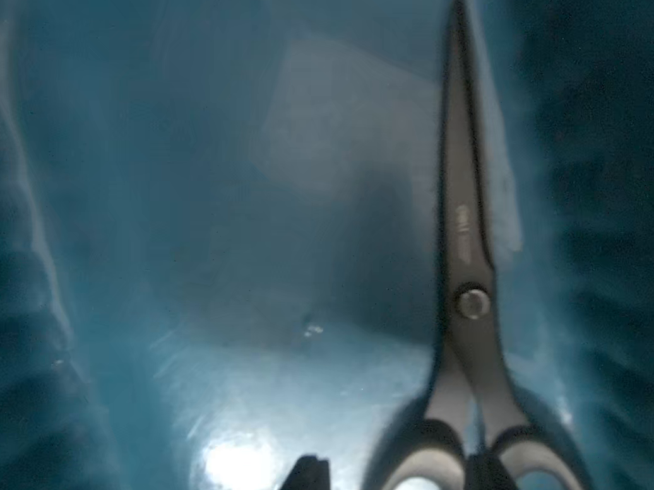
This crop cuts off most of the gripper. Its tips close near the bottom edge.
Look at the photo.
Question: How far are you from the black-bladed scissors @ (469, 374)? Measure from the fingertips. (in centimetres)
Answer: 3.4

